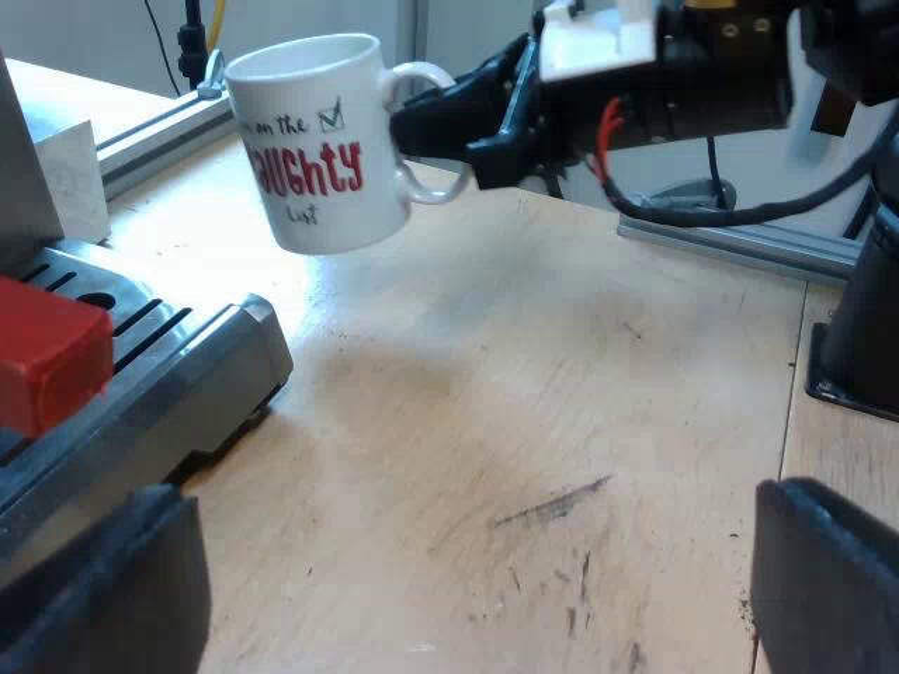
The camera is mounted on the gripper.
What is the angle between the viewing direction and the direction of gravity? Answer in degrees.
55
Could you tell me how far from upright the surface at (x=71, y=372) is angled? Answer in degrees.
1
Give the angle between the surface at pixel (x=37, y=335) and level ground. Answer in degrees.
2
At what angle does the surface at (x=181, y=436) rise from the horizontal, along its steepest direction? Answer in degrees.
81
